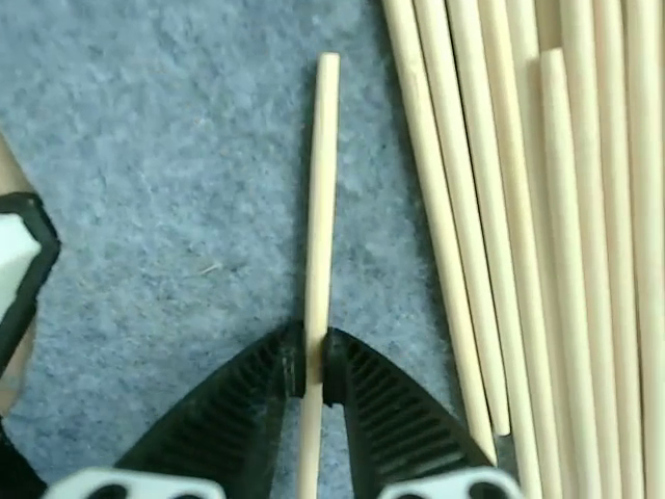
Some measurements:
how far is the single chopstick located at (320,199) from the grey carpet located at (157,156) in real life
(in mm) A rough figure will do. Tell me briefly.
About 38 millimeters.
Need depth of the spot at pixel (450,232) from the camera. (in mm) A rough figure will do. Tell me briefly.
Close to 110 millimeters.
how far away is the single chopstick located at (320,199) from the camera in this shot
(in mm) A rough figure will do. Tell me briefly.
107 millimeters, roughly.
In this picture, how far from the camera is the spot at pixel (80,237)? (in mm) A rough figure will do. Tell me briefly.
112 millimeters from the camera.
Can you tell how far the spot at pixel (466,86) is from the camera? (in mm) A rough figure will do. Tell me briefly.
Around 102 millimeters.
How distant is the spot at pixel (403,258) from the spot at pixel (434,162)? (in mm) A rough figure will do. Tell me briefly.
Close to 24 millimeters.
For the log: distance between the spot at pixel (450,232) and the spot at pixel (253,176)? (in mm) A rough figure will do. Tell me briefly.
Around 48 millimeters.
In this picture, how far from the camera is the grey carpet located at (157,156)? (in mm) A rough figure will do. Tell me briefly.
Close to 106 millimeters.
